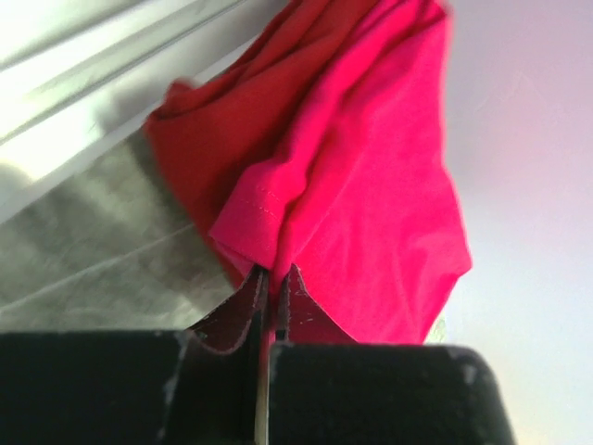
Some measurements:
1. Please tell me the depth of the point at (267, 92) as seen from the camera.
Relative to the camera, the point at (267, 92) sits at a depth of 15.3 cm.
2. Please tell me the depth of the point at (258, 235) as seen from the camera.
Relative to the camera, the point at (258, 235) sits at a depth of 13.4 cm.
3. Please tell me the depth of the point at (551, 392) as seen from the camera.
Relative to the camera, the point at (551, 392) sits at a depth of 53.0 cm.
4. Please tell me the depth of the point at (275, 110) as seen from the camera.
Relative to the camera, the point at (275, 110) sits at a depth of 15.7 cm.
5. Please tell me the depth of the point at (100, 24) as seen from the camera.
Relative to the camera, the point at (100, 24) sits at a depth of 13.9 cm.
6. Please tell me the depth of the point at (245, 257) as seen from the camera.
Relative to the camera, the point at (245, 257) sits at a depth of 13.5 cm.
